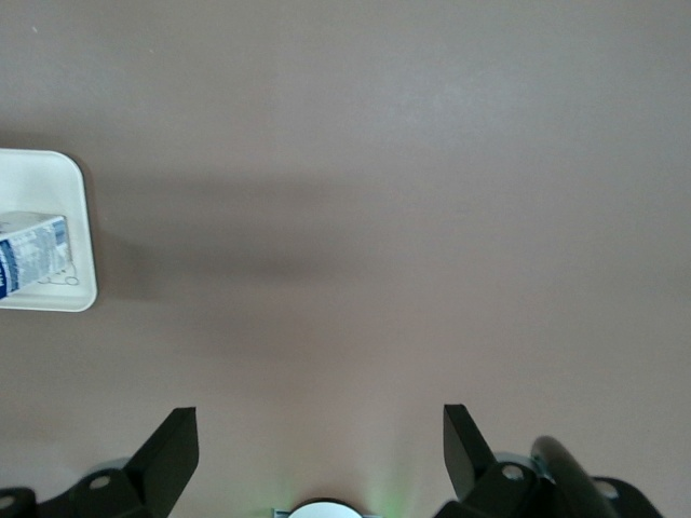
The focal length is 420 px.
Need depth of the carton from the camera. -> 49.6 centimeters
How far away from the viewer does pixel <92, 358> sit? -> 61.7 centimeters
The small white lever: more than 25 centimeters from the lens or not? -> I can't find the small white lever in this picture.
